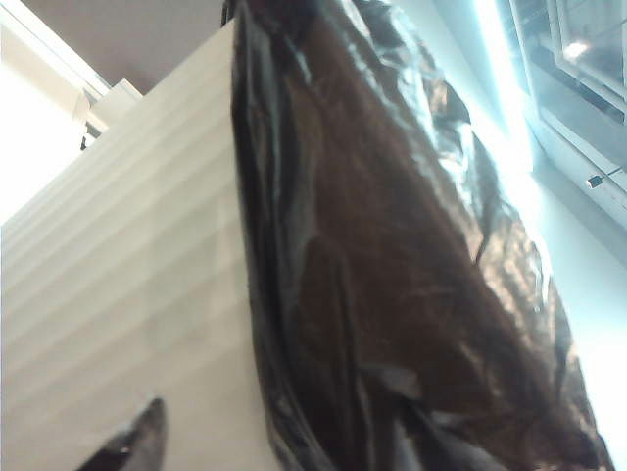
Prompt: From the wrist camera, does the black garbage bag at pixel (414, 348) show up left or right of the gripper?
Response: Right for the black garbage bag at pixel (414, 348).

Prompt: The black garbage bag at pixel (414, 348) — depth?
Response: The black garbage bag at pixel (414, 348) sits about 3.7 inches away.

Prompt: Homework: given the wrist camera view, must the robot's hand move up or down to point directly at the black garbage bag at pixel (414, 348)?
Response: Nudge it up.

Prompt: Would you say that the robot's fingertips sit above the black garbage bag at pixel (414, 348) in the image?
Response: No.

